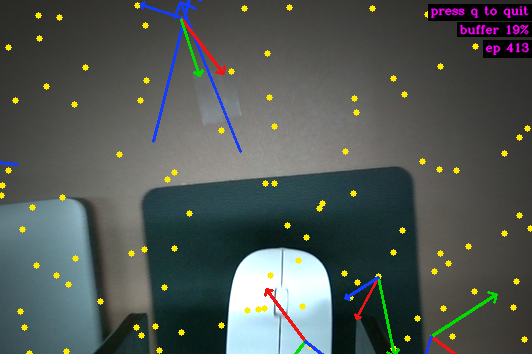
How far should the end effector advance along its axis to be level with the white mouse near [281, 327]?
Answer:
1.0 inches
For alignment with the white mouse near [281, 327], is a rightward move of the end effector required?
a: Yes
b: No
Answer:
a
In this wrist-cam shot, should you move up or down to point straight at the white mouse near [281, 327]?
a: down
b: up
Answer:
a
